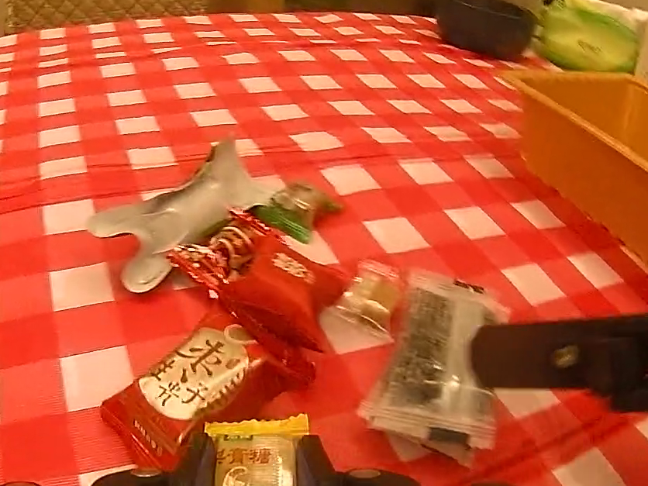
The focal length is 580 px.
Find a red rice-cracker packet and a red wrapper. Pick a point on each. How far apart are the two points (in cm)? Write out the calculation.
Red rice-cracker packet: pixel (188, 386), depth ≈ 18.5 cm
Red wrapper: pixel (274, 287), depth ≈ 22.3 cm
Offset in the image plane ≈ 4.4 cm
Depth offset = 22.3 - 18.5 = 3.8 cm
Total distance = sqrt(offset in the image plane^2 + depth offset^2) = sqrt(4.4^2 + 3.8^2) = 5.8 cm
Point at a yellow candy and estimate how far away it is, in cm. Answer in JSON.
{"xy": [255, 484], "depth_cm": 13.3}
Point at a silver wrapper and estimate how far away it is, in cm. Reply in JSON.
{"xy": [180, 213], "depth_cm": 27.0}
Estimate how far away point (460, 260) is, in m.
0.289
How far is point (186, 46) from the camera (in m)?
0.516
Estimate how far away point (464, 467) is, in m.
0.194
